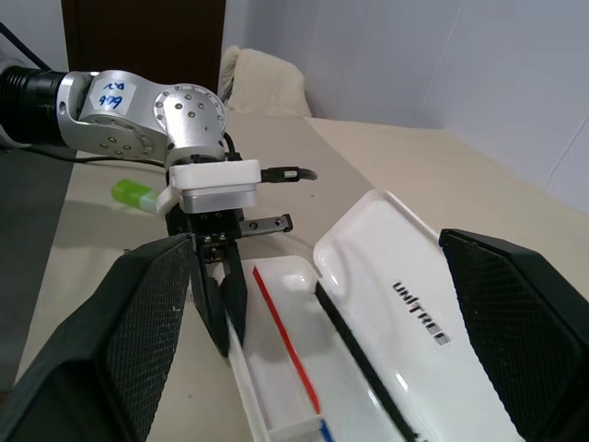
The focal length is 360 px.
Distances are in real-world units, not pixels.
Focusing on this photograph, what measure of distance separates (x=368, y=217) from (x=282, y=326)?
11.3cm

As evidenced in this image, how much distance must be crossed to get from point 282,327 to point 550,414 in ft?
0.79

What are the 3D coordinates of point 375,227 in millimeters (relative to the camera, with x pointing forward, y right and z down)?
(296, 69, 5)

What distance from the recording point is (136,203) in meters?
0.39

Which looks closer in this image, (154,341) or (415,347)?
(154,341)

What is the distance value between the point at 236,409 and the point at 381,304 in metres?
0.13

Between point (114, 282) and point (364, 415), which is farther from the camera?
point (364, 415)

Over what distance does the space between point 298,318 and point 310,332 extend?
0.02 m

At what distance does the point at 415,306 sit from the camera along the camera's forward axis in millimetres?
256

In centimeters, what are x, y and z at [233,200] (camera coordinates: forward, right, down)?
(25.2, -3.9, -1.4)

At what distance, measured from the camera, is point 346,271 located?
307mm

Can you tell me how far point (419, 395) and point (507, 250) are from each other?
0.640 feet

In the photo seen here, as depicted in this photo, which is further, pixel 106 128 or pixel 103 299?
pixel 106 128

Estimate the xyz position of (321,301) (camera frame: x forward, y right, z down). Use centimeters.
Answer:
(31.8, 2.8, 7.0)

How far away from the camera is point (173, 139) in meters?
0.27

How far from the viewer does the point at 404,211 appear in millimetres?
275

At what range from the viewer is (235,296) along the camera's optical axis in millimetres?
261

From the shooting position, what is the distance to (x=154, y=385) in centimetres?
7.2

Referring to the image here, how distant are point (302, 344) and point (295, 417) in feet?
0.19

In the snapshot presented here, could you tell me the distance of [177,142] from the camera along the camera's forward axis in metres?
0.27

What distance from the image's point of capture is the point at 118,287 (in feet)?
0.22
